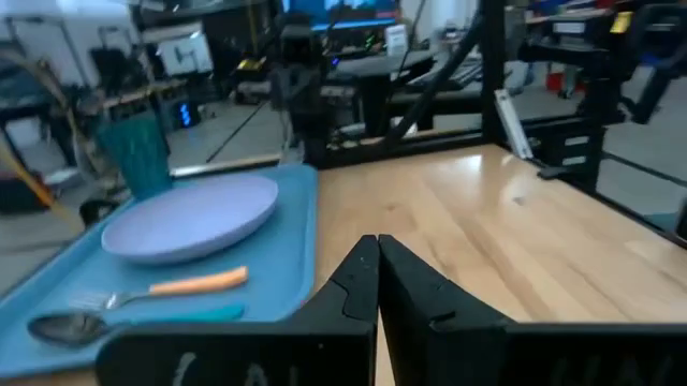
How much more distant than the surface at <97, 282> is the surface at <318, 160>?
about 0.277 meters
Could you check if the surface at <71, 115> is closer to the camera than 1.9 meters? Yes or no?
no
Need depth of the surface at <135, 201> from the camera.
about 0.619 meters
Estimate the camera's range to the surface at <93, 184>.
about 3.650 meters
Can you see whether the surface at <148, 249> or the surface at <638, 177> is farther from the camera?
the surface at <638, 177>
